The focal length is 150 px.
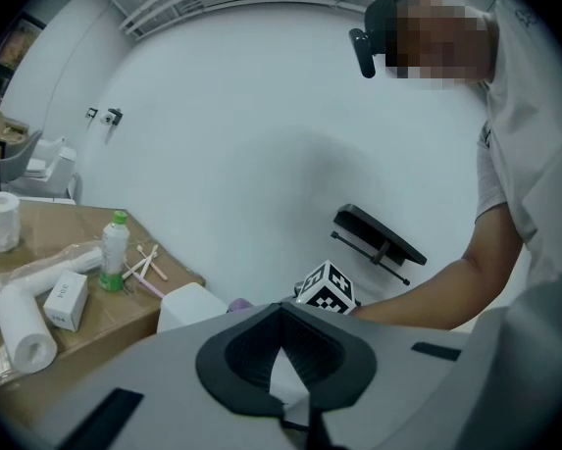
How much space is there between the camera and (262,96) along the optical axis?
484 mm

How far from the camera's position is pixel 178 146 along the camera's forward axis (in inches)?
20.60

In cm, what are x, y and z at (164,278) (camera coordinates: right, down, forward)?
(-35.9, 16.2, 36.8)

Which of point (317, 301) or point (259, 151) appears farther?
point (259, 151)

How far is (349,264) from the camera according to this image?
41.7 centimetres

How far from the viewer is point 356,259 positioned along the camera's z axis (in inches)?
16.33

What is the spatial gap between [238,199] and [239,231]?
0.348ft

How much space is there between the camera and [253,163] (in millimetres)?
472

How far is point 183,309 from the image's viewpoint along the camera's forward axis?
24.1 centimetres

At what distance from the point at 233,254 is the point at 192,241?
17.4cm

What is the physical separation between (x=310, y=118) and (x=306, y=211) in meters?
0.335

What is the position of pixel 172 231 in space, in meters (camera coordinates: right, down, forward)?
(-0.430, 0.023, 0.509)

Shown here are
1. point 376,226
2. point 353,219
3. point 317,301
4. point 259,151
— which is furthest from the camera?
point 259,151

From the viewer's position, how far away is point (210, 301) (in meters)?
0.309

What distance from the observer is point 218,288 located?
18.65 inches

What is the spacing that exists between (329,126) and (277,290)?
1.873 ft

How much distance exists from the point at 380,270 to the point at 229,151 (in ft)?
2.105

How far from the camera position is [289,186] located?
1.481ft

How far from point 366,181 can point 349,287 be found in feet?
1.147

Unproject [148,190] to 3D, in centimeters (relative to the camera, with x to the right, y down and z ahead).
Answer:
(-60.2, -16.5, 53.8)

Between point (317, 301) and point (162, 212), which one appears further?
point (162, 212)

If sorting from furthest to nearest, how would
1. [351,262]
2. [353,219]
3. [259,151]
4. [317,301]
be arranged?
1. [259,151]
2. [351,262]
3. [353,219]
4. [317,301]

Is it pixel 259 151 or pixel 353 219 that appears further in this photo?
pixel 259 151
